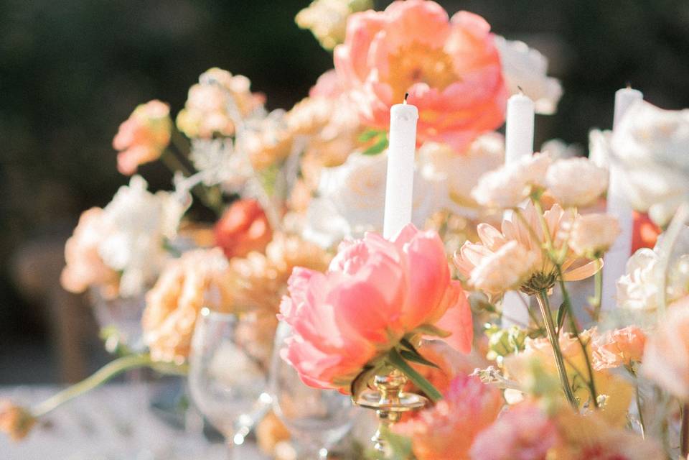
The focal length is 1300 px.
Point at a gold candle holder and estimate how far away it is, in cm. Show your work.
Position in the image: (389, 402)
Edges: (373, 446), (400, 372)
Span in pixels = √((400 − 373)² + (446 − 372)²) = 79 px
Actual span ≈ 5.5 cm
Distance from the camera = focal length × actual span ÷ span in pixels = 1300 × 5.5 ÷ 79 = 90.5 cm
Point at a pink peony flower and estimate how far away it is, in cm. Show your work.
Position in the image: (370, 305)
Edges: (283, 349), (448, 269)
Span in pixels = √((448 − 283)² + (349 − 269)²) = 183 px
Actual span ≈ 11.7 cm
Distance from the camera = focal length × actual span ÷ span in pixels = 1300 × 11.7 ÷ 183 = 83.1 cm
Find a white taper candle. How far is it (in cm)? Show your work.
Position in the image: (618, 210)
Edges: (611, 307), (626, 88)
Span in pixels = √((626 − 611)² + (307 − 88)²) = 220 px
Actual span ≈ 17.9 cm
Distance from the camera = focal length × actual span ÷ span in pixels = 1300 × 17.9 ÷ 220 = 105.8 cm
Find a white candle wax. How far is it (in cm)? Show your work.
Position in the image: (513, 154)
Edges: (515, 323), (519, 94)
Span in pixels = √((519 − 515)² + (323 − 94)²) = 229 px
Actual span ≈ 18.0 cm
Distance from the camera = focal length × actual span ÷ span in pixels = 1300 × 18.0 ÷ 229 = 102.2 cm
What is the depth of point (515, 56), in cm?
124.3
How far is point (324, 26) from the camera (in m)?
1.405
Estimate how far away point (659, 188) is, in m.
0.744
